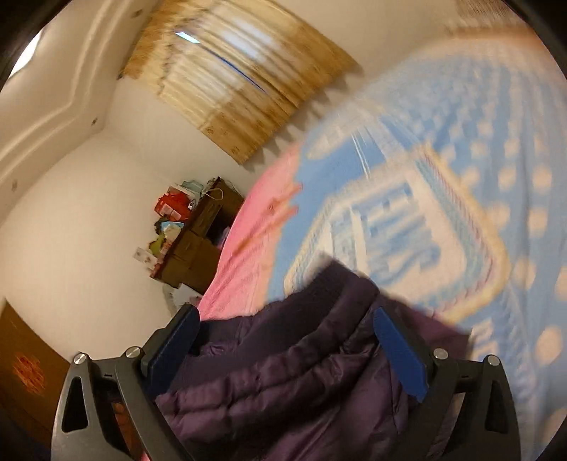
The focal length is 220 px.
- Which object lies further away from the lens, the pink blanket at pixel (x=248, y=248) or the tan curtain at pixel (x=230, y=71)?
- the tan curtain
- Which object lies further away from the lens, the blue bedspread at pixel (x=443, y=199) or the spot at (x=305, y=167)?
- the spot at (x=305, y=167)
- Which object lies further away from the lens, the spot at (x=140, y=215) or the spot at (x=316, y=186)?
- the spot at (x=140, y=215)
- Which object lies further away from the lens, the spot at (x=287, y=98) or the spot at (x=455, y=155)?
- the spot at (x=287, y=98)
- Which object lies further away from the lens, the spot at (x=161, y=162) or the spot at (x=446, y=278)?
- the spot at (x=161, y=162)
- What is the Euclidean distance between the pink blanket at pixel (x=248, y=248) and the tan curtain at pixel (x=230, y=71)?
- around 156.8 cm
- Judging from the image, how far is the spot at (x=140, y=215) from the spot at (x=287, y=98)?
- around 168.3 cm
